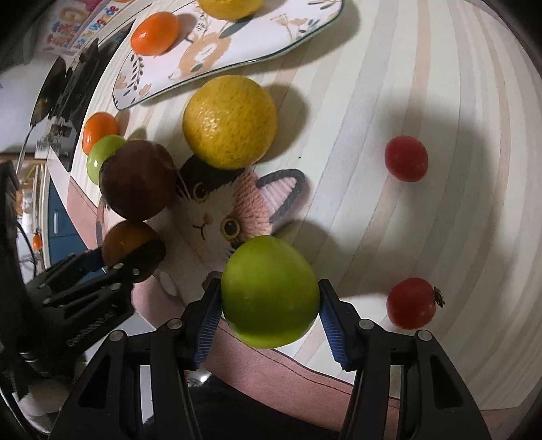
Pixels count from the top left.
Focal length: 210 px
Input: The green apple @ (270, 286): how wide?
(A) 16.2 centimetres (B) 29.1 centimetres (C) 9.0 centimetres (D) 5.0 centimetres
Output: D
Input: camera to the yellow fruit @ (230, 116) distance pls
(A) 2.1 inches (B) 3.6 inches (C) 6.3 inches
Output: B
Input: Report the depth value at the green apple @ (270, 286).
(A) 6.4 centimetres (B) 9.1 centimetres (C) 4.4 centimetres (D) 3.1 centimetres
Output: B
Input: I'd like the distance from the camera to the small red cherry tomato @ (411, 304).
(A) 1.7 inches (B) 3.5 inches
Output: B
